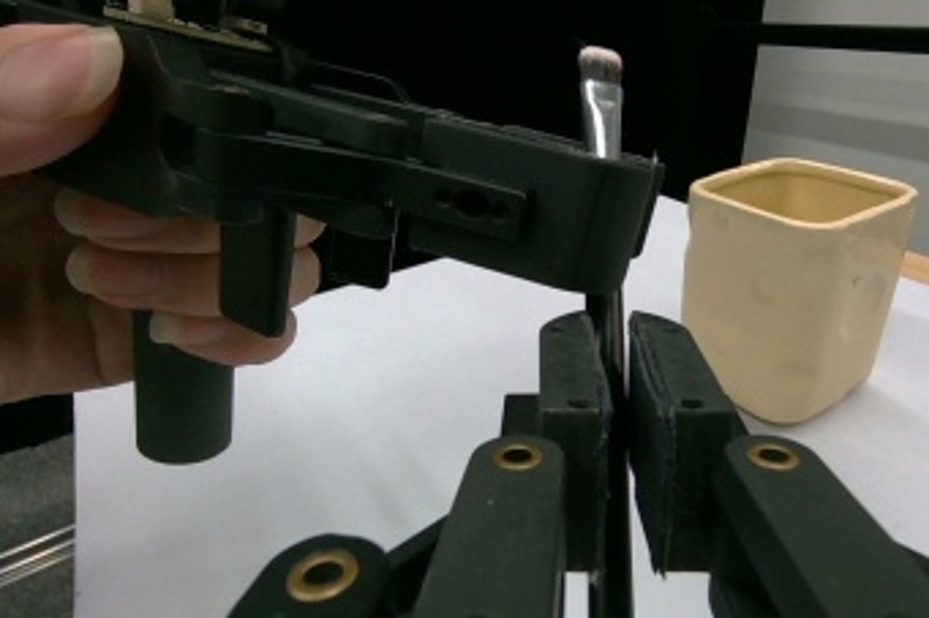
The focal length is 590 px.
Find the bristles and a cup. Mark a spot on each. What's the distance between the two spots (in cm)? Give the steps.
Bristles: pixel (600, 63), depth ≈ 12.3 cm
Cup: pixel (794, 287), depth ≈ 25.1 cm
Difference in the image plane ≈ 10.0 cm
Depth difference = 25.1 − 12.3 = 12.8 cm
Straight-line distance = √(difference in the image plane² + depth difference²) = √(10.0² + 12.8²) = 16.2 cm
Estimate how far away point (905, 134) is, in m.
1.350
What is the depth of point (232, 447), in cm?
30.0
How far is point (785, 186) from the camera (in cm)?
31.9
